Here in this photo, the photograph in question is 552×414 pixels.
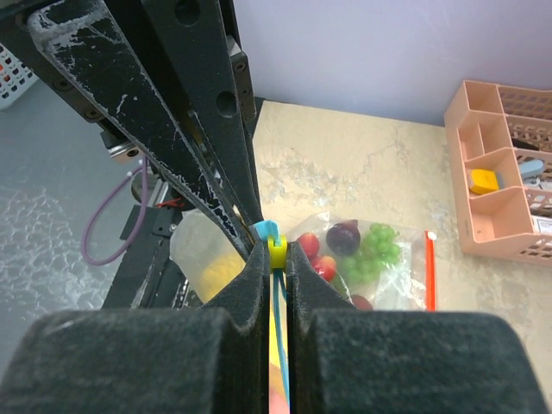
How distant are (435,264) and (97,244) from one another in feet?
1.77

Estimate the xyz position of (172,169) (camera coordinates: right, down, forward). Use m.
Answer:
(-0.041, -0.016, 0.127)

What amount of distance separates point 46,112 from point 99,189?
243 mm

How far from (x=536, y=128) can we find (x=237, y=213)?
0.68m

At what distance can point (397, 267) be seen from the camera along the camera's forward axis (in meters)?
0.54

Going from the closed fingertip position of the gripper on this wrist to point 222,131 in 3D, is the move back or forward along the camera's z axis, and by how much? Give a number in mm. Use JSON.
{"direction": "back", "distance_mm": 23}

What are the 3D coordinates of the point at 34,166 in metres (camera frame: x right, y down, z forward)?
(-0.449, -0.083, 0.608)

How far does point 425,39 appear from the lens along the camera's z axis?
59.8 cm

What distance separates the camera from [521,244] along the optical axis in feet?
1.65

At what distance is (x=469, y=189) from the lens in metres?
0.58

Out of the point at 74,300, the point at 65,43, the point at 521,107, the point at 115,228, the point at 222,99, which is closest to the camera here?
the point at 65,43

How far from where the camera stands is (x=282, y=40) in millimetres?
641

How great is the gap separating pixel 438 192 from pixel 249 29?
1.523ft

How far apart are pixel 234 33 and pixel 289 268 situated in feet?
0.31

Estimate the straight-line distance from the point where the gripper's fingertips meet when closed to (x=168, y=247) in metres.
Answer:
0.43

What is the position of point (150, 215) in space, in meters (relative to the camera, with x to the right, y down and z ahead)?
(-0.217, 0.006, 0.559)

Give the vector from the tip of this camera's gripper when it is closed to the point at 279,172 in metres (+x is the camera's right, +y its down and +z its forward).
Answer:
(-0.004, -0.087, 0.477)

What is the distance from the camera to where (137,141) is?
11.7cm

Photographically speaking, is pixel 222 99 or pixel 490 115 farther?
pixel 490 115

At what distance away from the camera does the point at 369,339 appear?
0.107 ft

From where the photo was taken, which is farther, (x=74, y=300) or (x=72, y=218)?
(x=72, y=218)

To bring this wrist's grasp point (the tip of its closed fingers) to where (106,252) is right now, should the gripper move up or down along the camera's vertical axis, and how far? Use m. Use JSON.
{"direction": "down", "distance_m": 0.048}

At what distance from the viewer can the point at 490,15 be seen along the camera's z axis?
551 mm

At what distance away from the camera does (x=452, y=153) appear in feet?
2.12

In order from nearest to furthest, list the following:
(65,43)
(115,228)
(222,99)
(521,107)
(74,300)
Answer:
(65,43) < (222,99) < (74,300) < (115,228) < (521,107)

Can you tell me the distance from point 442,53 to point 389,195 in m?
0.28
